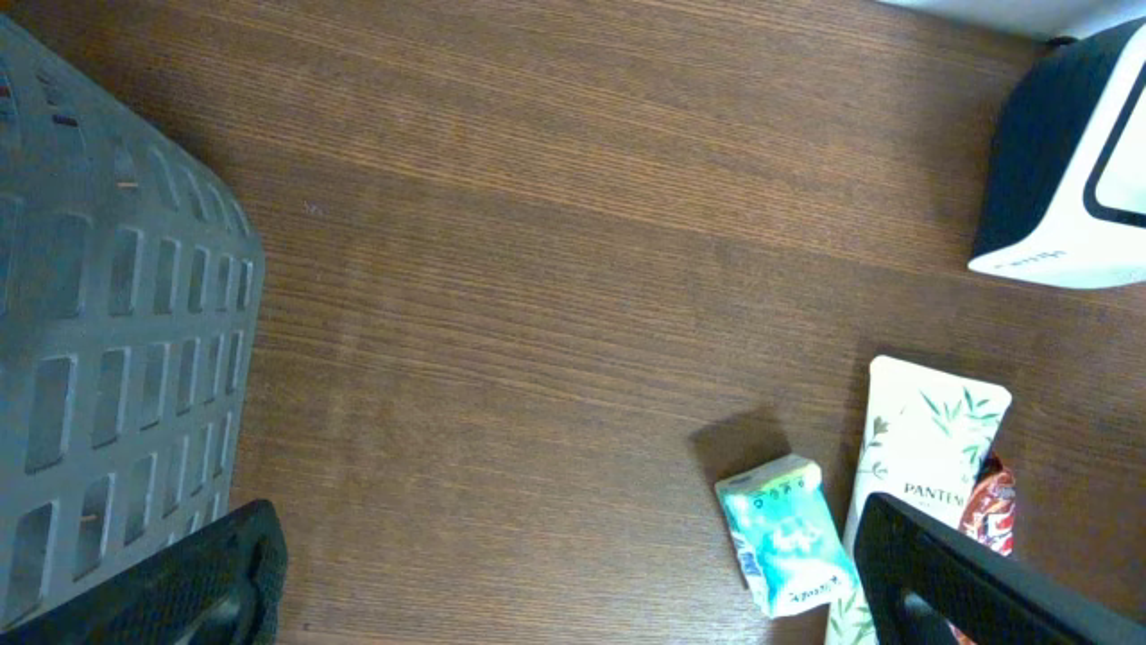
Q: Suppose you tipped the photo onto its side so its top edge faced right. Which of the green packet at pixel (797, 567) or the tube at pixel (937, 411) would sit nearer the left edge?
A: The green packet
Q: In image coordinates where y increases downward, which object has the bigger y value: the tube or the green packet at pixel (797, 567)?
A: The green packet
